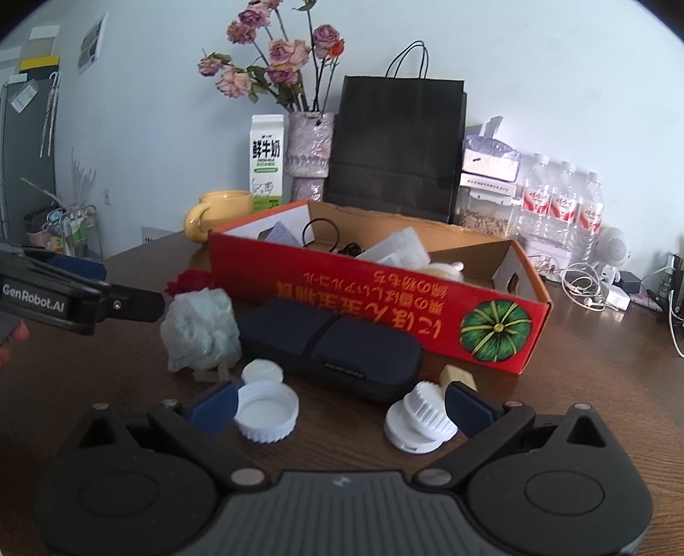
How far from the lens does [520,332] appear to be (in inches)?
8.96

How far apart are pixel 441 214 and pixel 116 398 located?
0.562 m

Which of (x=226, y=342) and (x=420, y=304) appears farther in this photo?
(x=420, y=304)

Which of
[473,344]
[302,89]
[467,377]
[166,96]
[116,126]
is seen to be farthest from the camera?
[116,126]

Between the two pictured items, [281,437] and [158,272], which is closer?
[281,437]

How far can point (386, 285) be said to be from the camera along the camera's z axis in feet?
0.830

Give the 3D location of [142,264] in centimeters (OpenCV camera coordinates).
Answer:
(-29.7, -6.5, 40.3)

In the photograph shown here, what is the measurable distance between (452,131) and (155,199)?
1.111 meters

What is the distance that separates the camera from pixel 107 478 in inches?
1.75

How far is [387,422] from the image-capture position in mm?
185

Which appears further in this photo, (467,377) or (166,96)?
(166,96)

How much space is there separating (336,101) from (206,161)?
0.493 m

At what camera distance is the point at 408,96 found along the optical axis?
0.496 meters

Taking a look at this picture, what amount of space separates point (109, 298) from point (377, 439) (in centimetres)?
17.4

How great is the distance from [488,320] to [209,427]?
8.42 inches

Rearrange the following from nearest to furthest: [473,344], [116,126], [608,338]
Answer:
1. [473,344]
2. [608,338]
3. [116,126]

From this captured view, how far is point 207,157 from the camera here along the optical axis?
2.856ft

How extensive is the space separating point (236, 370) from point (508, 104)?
681 mm

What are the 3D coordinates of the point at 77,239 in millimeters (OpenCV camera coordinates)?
(-1367, -356, 1181)

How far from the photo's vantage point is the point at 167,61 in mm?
772

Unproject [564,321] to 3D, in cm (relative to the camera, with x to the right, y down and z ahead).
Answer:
(29.5, 1.8, 34.9)

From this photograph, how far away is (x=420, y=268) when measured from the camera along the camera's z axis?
285 millimetres

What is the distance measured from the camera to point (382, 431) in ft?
0.620
